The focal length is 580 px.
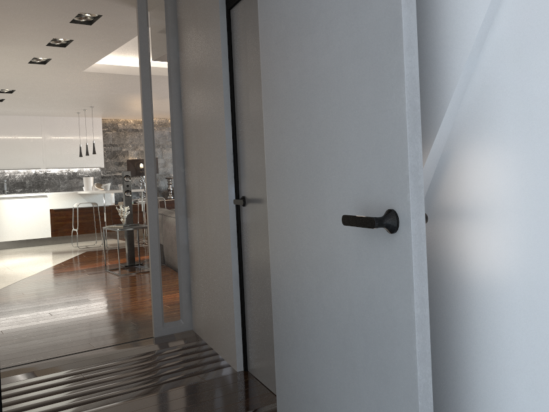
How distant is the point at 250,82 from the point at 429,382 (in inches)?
79.4

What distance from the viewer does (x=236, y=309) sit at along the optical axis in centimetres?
333

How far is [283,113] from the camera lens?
1.99m

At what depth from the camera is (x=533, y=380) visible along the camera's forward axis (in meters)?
1.22

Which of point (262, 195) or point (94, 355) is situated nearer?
point (262, 195)

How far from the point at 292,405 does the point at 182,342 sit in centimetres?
209

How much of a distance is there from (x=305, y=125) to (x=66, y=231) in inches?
424

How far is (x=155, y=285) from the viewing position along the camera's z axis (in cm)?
422

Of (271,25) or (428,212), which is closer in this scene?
(428,212)

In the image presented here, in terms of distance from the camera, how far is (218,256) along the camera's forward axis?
11.7 feet

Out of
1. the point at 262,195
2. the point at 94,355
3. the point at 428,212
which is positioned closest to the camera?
the point at 428,212

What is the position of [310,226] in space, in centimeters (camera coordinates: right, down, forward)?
(12, 7, 184)

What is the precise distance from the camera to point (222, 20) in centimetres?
325

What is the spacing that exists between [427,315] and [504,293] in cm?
18

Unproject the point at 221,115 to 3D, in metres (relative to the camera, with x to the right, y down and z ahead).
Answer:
(-0.30, -0.52, 3.33)

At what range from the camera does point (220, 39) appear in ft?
10.7

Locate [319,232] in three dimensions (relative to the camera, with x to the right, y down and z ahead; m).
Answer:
(0.14, 0.08, 1.77)

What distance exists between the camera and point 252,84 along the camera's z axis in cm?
296

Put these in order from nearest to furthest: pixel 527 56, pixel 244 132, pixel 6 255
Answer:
pixel 527 56, pixel 244 132, pixel 6 255

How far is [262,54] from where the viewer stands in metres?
2.13

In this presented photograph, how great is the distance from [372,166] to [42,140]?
11480mm

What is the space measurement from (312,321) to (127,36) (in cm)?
455

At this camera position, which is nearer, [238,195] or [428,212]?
[428,212]
